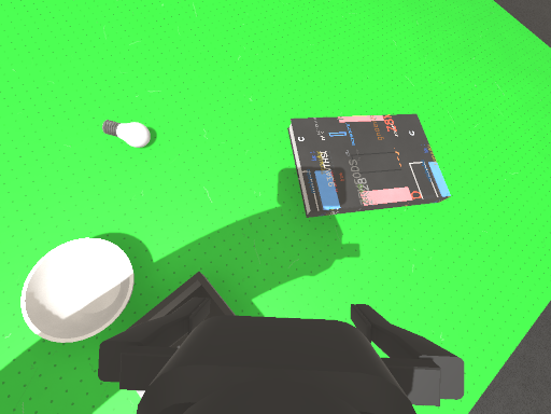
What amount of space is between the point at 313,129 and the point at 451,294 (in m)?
0.263

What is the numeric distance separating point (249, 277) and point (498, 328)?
300 millimetres

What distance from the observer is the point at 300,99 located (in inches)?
14.99

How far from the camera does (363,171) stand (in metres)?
0.328

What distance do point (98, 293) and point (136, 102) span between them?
0.774 ft

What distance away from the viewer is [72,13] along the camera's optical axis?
373 millimetres

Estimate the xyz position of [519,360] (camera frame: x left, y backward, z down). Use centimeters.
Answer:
(-90.1, -95.7, 56.7)

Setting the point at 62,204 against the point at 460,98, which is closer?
the point at 62,204

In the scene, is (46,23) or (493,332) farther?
(46,23)

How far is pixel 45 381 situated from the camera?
0.743 feet

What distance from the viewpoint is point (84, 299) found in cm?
24.9

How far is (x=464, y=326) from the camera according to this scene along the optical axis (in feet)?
0.982

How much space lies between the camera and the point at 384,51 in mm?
447

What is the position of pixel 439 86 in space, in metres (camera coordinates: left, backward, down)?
(-0.277, -0.436, -0.202)

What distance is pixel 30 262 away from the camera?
10.08 inches

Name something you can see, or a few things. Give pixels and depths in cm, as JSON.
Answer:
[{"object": "bowl", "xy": [76, 290], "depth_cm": 25.0}, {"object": "book", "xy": [364, 164], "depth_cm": 33.2}, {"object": "bulb", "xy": [128, 132], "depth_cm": 29.1}]

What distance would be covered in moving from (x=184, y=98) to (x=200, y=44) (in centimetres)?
10.4

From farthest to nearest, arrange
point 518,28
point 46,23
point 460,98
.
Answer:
1. point 518,28
2. point 460,98
3. point 46,23
